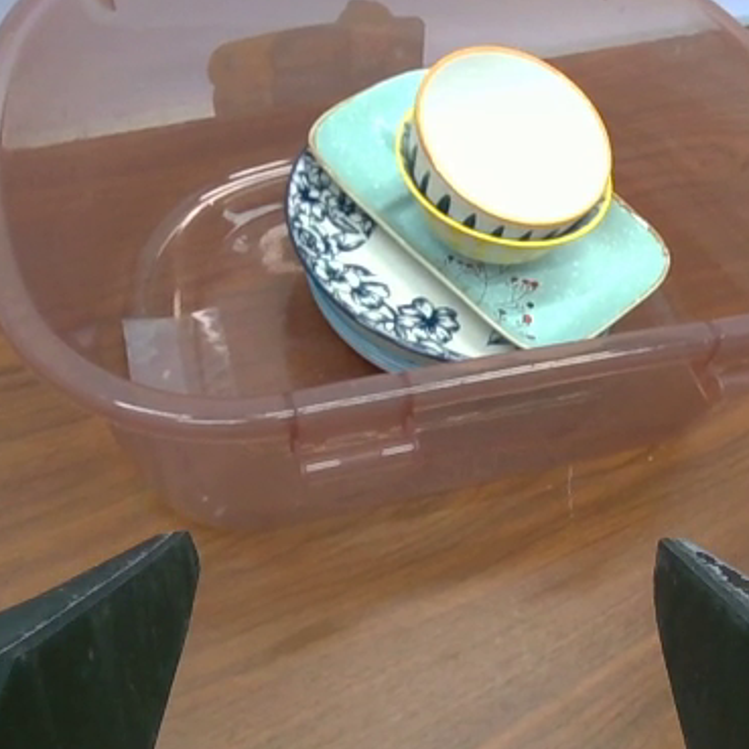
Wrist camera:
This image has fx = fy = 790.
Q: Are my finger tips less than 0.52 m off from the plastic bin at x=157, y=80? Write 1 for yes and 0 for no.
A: 1
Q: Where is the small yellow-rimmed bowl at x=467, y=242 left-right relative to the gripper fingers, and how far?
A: Right: 0.011 m.
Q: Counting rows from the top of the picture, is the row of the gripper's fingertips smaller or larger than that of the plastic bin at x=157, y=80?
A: Larger.
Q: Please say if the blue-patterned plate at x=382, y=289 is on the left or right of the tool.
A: Left.
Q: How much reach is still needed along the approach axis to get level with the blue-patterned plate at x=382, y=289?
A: ~0.282 m.
